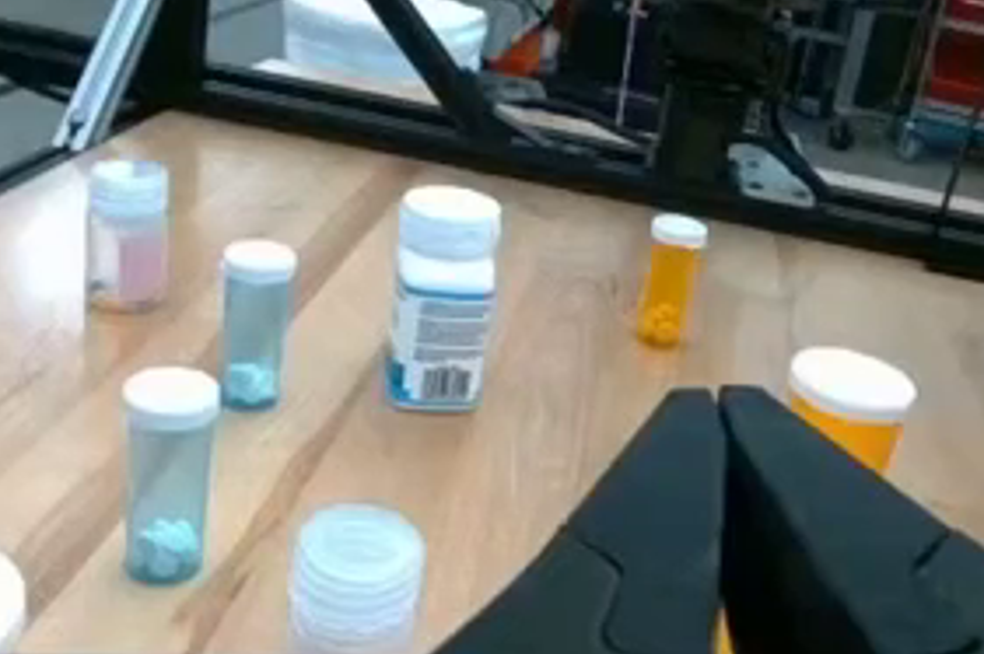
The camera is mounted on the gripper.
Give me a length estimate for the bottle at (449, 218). Estimated 3.5in.
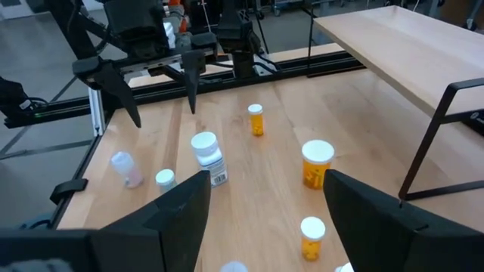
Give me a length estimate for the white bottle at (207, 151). Estimated 3.5in.
